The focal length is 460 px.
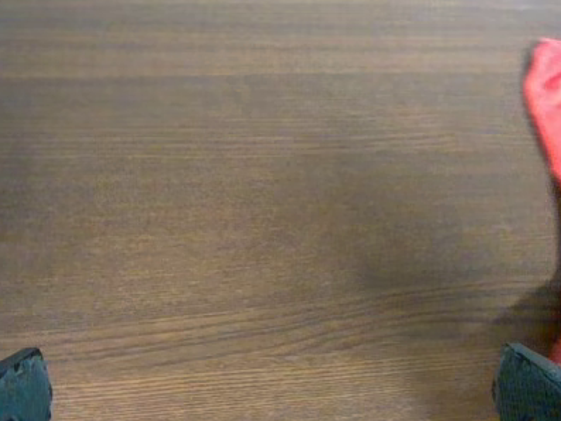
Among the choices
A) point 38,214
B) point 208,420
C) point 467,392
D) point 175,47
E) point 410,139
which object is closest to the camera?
point 208,420

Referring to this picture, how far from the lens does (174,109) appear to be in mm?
414

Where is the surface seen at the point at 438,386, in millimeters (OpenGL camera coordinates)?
(105, -116, -303)

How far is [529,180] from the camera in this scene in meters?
0.409

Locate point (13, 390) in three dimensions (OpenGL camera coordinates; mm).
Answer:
(-48, -33, -82)

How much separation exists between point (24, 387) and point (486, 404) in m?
0.297

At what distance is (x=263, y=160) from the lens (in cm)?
39.2

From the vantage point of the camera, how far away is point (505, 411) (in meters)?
0.093

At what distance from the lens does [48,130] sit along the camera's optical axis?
388mm

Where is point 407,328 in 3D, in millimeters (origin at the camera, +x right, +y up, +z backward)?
(89, -83, -323)

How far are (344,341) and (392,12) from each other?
0.391 m

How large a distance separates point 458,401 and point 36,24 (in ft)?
1.660

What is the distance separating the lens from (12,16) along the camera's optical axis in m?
0.462

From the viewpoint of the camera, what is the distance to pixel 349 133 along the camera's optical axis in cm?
41.8

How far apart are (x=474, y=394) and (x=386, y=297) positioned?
0.275ft

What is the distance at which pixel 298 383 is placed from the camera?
0.970 ft

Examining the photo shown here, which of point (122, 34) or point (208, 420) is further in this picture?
point (122, 34)

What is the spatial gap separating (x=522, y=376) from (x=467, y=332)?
26.1cm

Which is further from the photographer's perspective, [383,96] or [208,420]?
[383,96]

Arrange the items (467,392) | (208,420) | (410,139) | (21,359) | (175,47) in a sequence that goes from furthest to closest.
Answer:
(175,47), (410,139), (467,392), (208,420), (21,359)

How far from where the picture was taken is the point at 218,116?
414 millimetres

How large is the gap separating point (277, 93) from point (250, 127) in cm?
5.2

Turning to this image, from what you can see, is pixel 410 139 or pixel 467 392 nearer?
pixel 467 392
